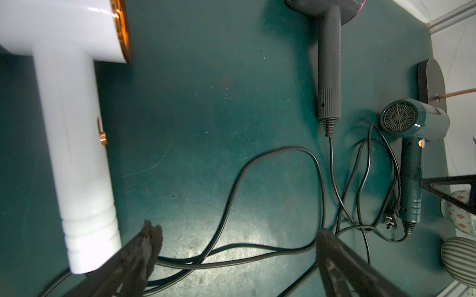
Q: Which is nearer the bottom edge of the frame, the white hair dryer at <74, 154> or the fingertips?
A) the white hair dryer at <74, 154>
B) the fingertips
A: B) the fingertips
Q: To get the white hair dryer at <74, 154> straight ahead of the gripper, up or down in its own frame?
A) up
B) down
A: A) up
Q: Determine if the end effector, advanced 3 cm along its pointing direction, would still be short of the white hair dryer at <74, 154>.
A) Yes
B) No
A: A) Yes
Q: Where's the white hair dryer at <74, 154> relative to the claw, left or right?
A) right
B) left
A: B) left
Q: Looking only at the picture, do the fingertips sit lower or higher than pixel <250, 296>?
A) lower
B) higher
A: B) higher
